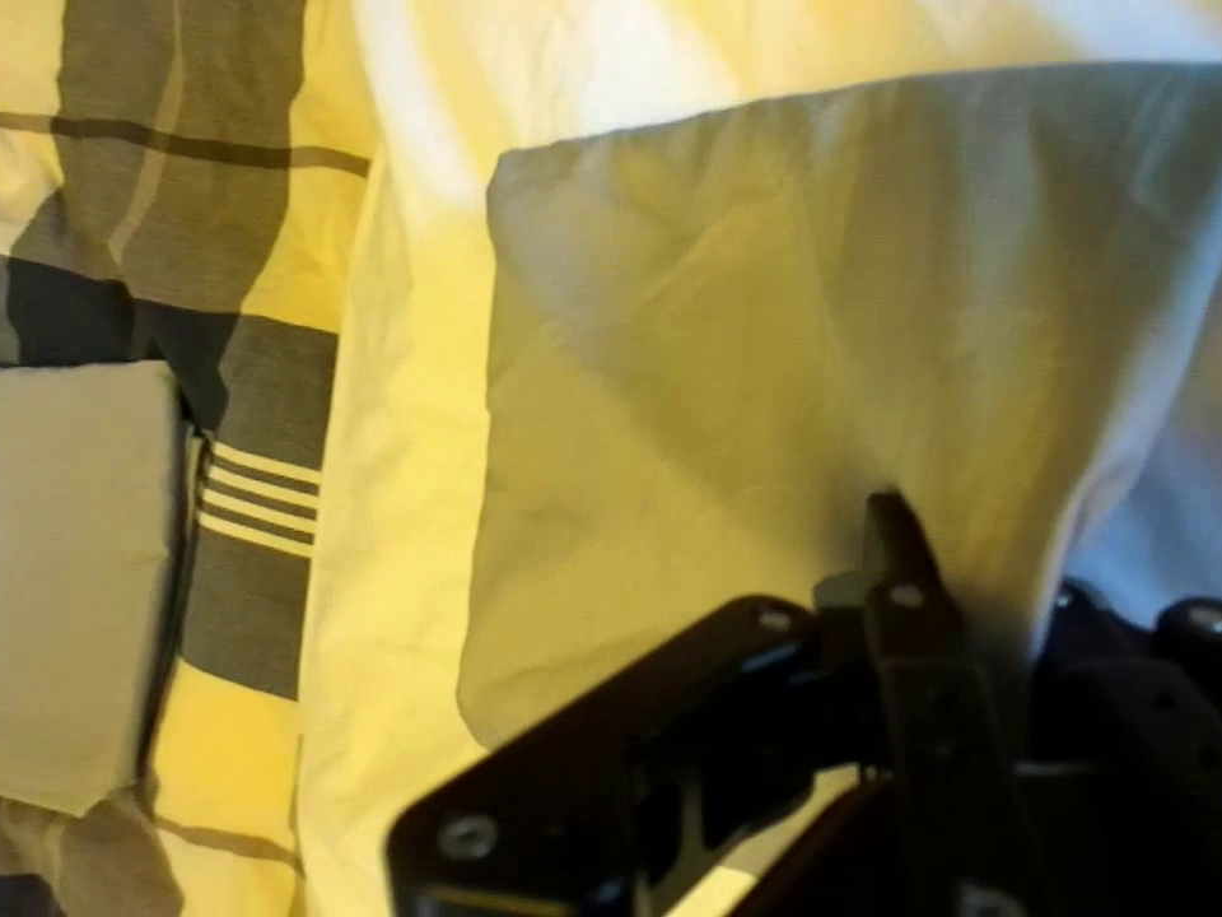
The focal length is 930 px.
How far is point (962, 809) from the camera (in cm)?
8.0
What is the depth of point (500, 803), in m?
0.09
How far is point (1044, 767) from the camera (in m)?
0.10
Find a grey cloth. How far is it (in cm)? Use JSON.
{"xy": [55, 441], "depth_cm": 45.4}
